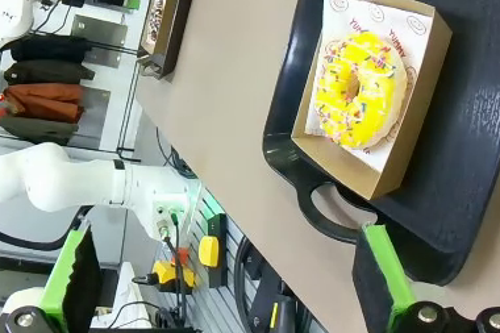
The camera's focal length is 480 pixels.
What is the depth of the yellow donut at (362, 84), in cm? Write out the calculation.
True size ≈ 9.2 cm
Edges: (350, 148), (371, 34)
Size in pixels = sqrt((371 - 350)^2 + (148 - 34)^2) = 116 px
Distance from the camera = focal length * true size / size in pixels = 480 * 9.2 / 116 = 38.1 cm
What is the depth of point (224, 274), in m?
0.909
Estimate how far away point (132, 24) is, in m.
4.502
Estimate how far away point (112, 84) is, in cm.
452.0
